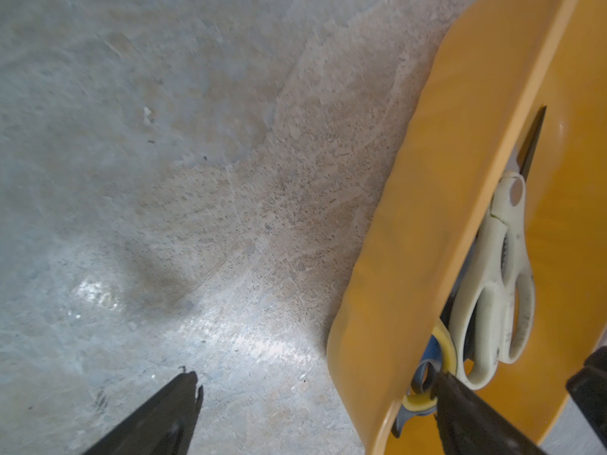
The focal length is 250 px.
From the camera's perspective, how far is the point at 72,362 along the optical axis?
0.103m

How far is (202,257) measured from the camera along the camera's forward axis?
0.112 m

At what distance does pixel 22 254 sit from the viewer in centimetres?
9.1

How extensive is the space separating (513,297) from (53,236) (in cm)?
22.8

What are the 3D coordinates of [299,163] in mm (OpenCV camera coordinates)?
(-1, -27, 118)

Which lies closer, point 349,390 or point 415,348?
point 415,348

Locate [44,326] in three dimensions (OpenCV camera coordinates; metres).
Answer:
(-0.095, 0.034, 0.097)

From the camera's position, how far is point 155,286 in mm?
108

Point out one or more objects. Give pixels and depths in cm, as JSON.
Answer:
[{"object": "cream shears", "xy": [491, 276], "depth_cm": 13.5}]

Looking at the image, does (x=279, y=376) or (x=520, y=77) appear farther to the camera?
(x=279, y=376)

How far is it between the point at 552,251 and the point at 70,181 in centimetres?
26.8

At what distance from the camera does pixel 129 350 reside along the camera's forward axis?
0.359 ft

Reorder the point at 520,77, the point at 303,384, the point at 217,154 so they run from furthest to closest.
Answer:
the point at 303,384
the point at 217,154
the point at 520,77

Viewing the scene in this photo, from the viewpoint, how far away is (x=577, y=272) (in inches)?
6.13

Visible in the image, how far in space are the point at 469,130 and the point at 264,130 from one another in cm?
7.9

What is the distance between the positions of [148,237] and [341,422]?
0.536ft

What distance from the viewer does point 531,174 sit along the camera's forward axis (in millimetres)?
175

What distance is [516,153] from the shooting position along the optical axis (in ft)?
0.542
